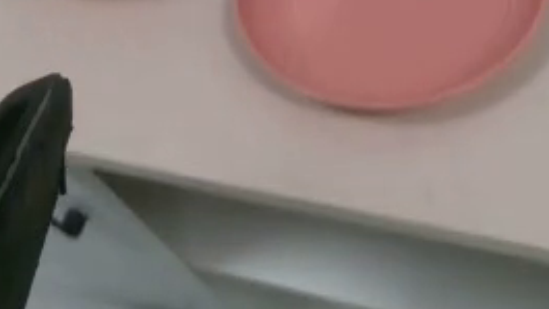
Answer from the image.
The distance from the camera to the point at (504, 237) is thirty-four centimetres.
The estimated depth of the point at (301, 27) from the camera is forty-two centimetres.
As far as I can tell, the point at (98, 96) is forty-two centimetres from the camera.
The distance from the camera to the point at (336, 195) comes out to thirty-six centimetres.
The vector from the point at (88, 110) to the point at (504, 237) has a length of twenty-five centimetres.
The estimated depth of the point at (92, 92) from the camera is forty-two centimetres.
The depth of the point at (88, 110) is forty-two centimetres.
